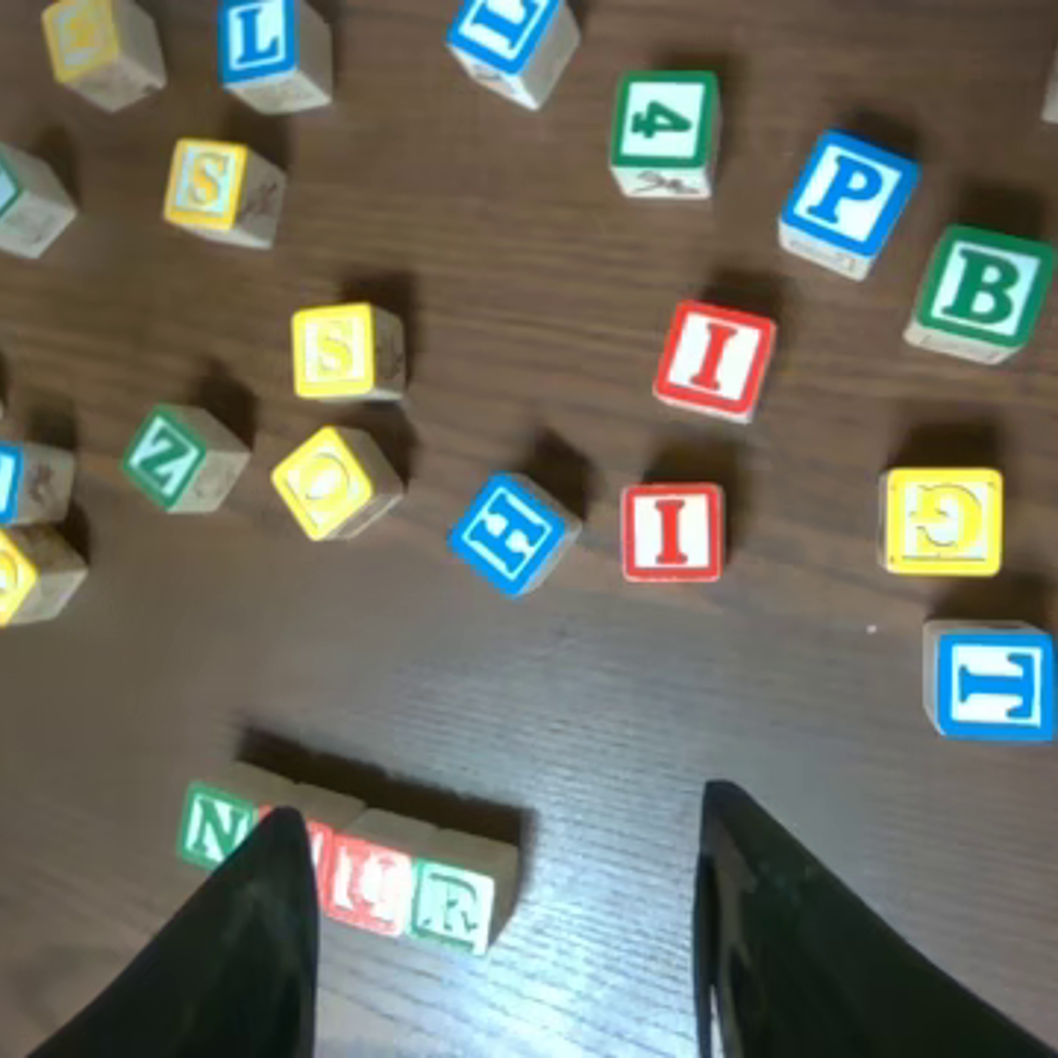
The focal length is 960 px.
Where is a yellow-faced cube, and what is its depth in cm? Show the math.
Location: (941, 501)
Edges: (886, 521), (1000, 521)
Size in the image = 1000 - 886 = 114 px
Actual size ≈ 3.0 cm
Depth = focal length * actual size / size in the image = 960 * 3.0 / 114 = 25.3 cm
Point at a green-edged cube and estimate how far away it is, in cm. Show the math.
Location: (988, 277)
Edges: (928, 279), (1037, 312)
Size in the image = sqrt((1037 - 928)^2 + (312 - 279)^2) = 114 px
Actual size ≈ 3.0 cm
Depth = focal length * actual size / size in the image = 960 * 3.0 / 114 = 25.3 cm
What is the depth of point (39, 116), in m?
0.40
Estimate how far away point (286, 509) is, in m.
0.37
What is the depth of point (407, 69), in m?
0.35
